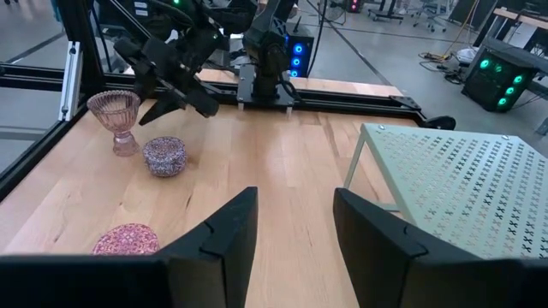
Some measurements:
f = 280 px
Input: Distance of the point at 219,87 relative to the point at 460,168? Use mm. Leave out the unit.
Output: 506
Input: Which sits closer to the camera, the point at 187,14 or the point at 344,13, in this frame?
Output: point at 187,14
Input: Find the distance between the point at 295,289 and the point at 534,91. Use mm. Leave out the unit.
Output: 4026
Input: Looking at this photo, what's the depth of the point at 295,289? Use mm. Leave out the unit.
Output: 309
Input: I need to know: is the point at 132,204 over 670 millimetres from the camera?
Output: No.
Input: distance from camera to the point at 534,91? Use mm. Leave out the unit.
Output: 3021
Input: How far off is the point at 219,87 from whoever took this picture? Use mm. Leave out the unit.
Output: 646
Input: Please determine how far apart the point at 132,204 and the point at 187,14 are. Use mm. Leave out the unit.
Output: 298
